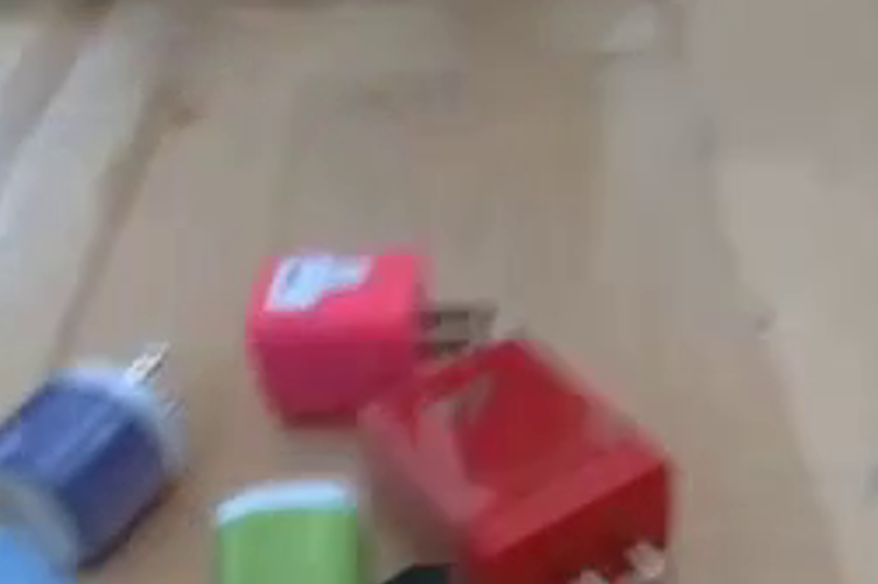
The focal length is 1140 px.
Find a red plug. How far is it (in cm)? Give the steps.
Pixel: (529, 480)
Opposite edges: (438, 551), (613, 411)
Apparent size = √((613 - 438)² + (551 - 411)²) = 224 px
True size ≈ 4.7 cm
Distance = focal length × true size / apparent size = 1140 × 4.7 / 224 = 23.9 cm
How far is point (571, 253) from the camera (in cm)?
33.5
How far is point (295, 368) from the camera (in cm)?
26.9
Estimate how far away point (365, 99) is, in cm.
41.7
